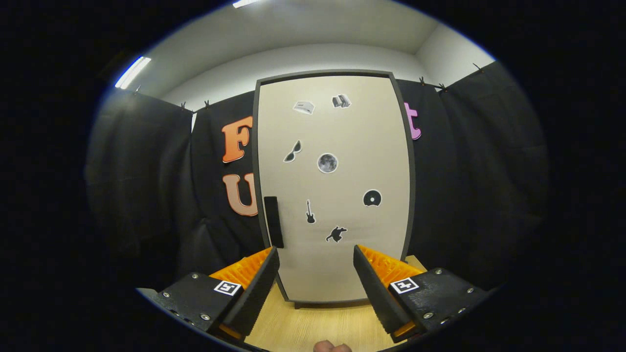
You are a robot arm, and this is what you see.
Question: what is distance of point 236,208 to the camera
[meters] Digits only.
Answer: 0.866

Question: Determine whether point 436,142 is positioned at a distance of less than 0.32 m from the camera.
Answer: No.

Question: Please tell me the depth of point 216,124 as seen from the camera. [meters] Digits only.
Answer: 0.855

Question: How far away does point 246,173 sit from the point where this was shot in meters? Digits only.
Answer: 0.840

